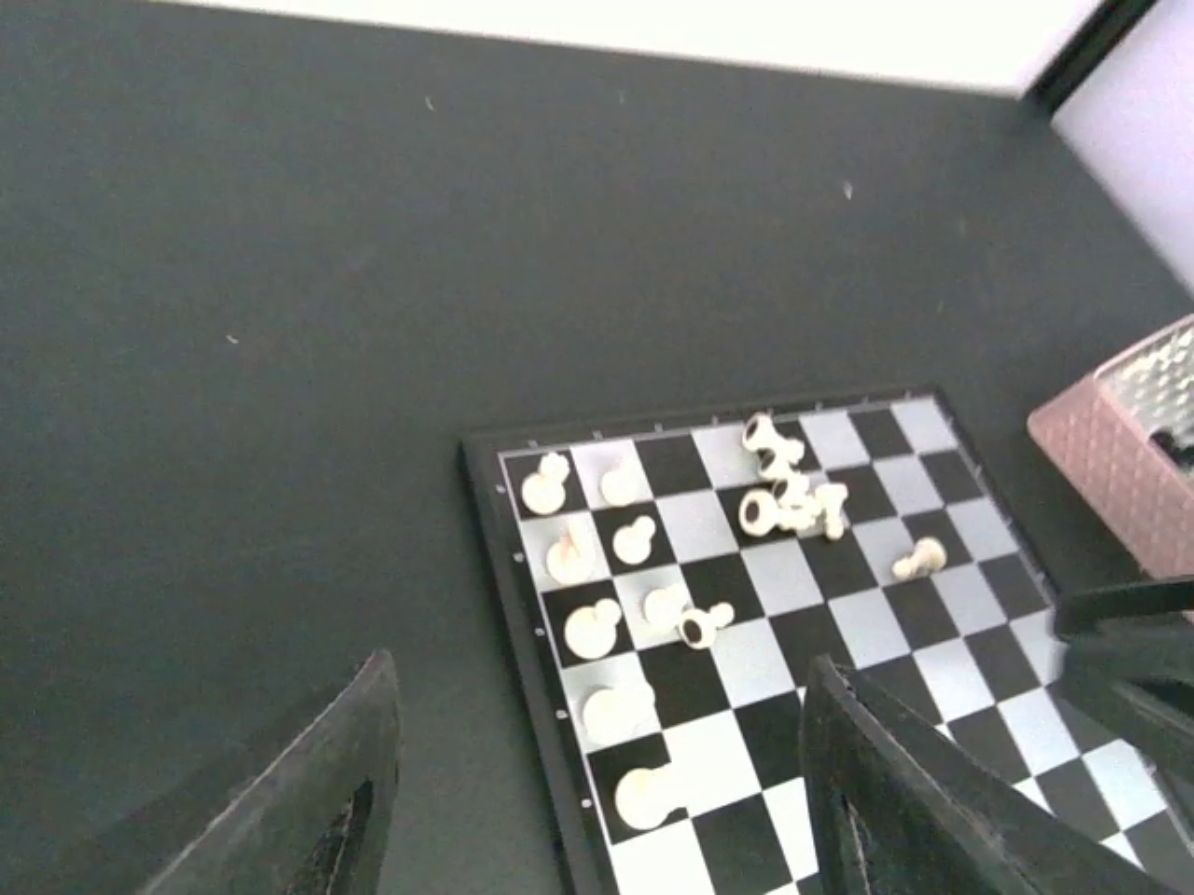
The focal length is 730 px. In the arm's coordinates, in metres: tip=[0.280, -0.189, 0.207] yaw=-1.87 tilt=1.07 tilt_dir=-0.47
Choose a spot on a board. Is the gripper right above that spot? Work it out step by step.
Board: pixel (959, 642)
Where the gripper would land: (433, 851)
Error right in the picture ≈ 0.227 m
Error up in the picture ≈ 0.092 m
Picture right, in the arm's axes = (cos(yaw), sin(yaw)) = (cos(-1.87), sin(-1.87)) = (-0.295, -0.956)
Picture up, in the arm's axes = (-sin(yaw), cos(yaw)) = (0.956, -0.295)
Move = error right · picture right + error up · picture up = 0.227 · (-0.295, -0.956) + 0.092 · (0.956, -0.295) = (0.021, -0.244) m
New position = tip + move = (0.280, -0.189) + (0.021, -0.244) = (0.301, -0.433) m
Length of the move = √(0.021² + (-0.244)²) = 0.245 m
Lined up (within 0.02 m)? 0.245 ≥ 0.02, so no
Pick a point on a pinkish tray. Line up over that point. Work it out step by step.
Pinkish tray: pixel (1092, 429)
Where the gripper would land: (433, 851)
Error right in the picture ≈ 0.341 m
Error up in the picture ≈ 0.224 m
Picture right, in the arm's axes = (cos(yaw), sin(yaw)) = (cos(-1.87), sin(-1.87)) = (-0.295, -0.956)
Picture up, in the arm's axes = (-sin(yaw), cos(yaw)) = (0.956, -0.295)
Move = error right · picture right + error up · picture up = 0.341 · (-0.295, -0.956) + 0.224 · (0.956, -0.295) = (0.114, -0.392) m
New position = tip + move = (0.280, -0.189) + (0.114, -0.392) = (0.394, -0.581) m
Length of the move = √(0.114² + (-0.392)²) = 0.408 m
Lined up already (within 0.02 m)? 0.408 ≥ 0.02, so no
